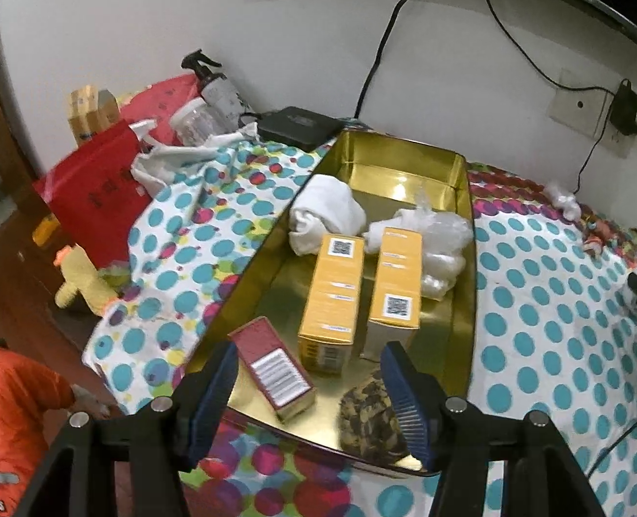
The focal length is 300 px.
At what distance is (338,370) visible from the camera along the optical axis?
0.186 metres

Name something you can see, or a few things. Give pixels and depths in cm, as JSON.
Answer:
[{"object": "gold tray", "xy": [468, 274], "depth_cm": 20.5}, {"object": "white cloth", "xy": [326, 214], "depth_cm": 22.8}, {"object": "red box", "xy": [275, 367], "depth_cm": 16.7}]

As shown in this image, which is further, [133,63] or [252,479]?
[133,63]

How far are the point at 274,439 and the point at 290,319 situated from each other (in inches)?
3.60

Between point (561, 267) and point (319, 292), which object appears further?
point (561, 267)

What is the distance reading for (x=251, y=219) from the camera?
313mm

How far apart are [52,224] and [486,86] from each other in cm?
207.1

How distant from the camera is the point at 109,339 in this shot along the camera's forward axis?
21.1cm

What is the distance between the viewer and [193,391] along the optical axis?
78 millimetres

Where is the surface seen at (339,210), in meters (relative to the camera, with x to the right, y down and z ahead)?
(0.017, -0.039, 0.236)

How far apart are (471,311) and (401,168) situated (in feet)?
0.777

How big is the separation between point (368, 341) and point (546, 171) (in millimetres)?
433

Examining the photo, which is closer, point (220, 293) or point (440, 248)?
point (440, 248)

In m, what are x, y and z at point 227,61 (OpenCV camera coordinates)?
(-0.164, -0.369, 0.449)

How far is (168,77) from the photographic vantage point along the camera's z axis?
0.506 metres

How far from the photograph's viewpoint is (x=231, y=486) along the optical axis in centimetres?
14.3

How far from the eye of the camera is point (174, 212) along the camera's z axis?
1.071ft

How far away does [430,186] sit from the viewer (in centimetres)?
34.7
